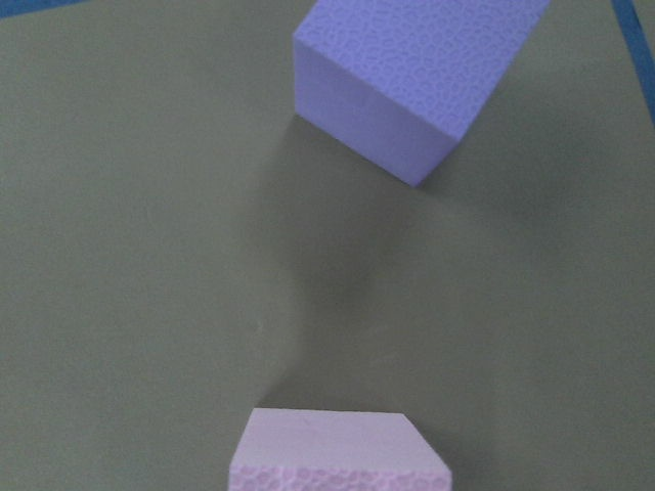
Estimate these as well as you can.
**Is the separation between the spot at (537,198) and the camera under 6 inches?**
nope

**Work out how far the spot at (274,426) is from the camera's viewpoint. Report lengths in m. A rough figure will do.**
0.17

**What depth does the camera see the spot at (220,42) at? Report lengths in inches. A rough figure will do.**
8

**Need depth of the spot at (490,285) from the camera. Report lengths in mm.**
206

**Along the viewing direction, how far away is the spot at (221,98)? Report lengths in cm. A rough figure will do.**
21

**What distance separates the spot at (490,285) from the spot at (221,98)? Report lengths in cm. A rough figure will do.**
14

